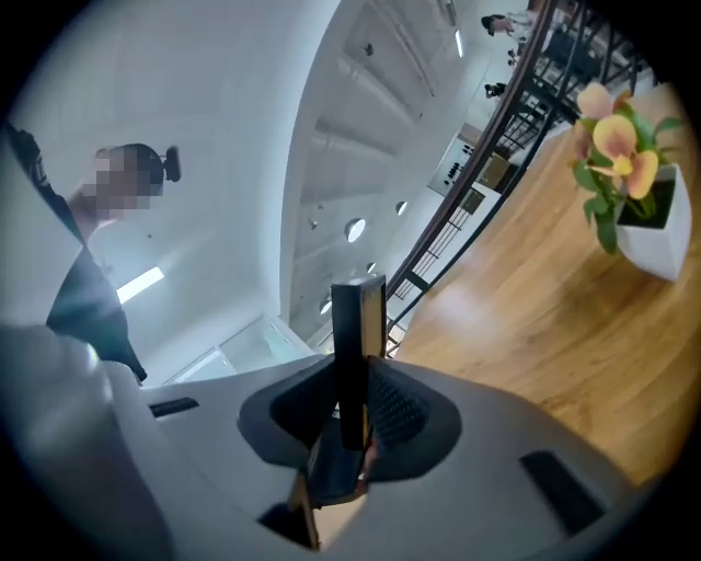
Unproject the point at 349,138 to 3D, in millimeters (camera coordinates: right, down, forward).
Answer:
(-49, -2807, 2813)

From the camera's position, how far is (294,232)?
1752 millimetres

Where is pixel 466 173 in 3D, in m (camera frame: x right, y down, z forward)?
(0.539, -0.484, 0.618)

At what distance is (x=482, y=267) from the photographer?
42.7cm

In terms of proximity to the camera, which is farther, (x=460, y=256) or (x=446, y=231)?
(x=446, y=231)

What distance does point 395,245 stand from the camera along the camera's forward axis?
20.920 feet

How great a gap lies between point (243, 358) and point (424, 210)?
6.71 meters

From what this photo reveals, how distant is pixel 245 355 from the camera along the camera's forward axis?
2661mm

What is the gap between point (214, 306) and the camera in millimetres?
2261

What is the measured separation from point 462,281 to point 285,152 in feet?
4.94

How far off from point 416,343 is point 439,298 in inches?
8.73

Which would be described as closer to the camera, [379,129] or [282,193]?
[282,193]

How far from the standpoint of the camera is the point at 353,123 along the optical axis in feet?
8.49

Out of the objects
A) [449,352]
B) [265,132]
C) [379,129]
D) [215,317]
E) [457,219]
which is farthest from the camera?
[457,219]

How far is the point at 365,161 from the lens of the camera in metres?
3.56

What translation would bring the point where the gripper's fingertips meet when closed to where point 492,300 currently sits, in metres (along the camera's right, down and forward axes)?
(0.306, 0.001, 0.182)

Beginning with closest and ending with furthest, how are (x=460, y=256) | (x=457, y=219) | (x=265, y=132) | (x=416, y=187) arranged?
(x=460, y=256), (x=265, y=132), (x=457, y=219), (x=416, y=187)

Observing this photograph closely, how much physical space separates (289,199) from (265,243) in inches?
31.11

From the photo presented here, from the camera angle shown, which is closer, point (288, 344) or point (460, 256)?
point (460, 256)

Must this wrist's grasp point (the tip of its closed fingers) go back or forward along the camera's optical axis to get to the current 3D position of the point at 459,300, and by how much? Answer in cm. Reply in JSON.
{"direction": "forward", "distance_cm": 34.1}

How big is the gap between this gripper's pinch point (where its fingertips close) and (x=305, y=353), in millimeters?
2643

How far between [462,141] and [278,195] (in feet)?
20.79

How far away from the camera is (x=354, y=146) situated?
9.965 ft

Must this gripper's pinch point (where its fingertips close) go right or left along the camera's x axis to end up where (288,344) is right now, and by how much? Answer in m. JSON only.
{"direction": "left", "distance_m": 1.022}

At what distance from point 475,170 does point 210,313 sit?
11.360ft

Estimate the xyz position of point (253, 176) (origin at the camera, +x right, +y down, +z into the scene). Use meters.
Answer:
(-1.106, -1.107, 1.529)

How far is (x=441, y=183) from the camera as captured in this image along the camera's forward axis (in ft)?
16.66
